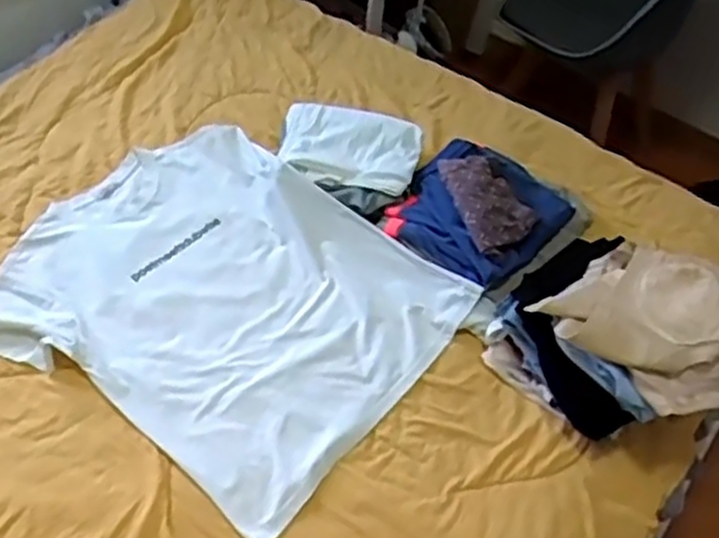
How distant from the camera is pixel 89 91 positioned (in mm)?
1477

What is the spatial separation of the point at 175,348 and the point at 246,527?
294 mm

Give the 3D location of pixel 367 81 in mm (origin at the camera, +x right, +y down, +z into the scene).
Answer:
(17, -378, 1536)

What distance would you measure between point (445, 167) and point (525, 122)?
0.950ft

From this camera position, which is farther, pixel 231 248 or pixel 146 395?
pixel 231 248

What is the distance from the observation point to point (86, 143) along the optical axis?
4.511 ft

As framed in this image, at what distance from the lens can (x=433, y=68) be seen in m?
1.578

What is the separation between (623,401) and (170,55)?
1.044 metres

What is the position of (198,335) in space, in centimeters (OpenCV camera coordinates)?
(-24.7, 10.2, 116.6)

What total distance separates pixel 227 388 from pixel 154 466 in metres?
0.151

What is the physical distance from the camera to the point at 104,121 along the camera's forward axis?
55.46 inches

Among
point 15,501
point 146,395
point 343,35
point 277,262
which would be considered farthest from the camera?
point 343,35

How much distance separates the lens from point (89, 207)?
1298mm

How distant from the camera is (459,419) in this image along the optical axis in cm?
111.6

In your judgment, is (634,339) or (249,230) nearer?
(634,339)

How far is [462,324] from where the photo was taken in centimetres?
122.5

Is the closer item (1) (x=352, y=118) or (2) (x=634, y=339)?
(2) (x=634, y=339)

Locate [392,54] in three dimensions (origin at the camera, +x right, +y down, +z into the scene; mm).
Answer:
(67, -441, 1566)

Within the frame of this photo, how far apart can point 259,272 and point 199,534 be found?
17.27 inches

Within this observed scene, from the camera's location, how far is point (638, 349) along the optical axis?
104.8cm

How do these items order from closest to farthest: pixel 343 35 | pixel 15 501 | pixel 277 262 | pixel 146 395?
1. pixel 15 501
2. pixel 146 395
3. pixel 277 262
4. pixel 343 35

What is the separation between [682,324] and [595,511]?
285mm

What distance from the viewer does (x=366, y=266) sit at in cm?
127.1
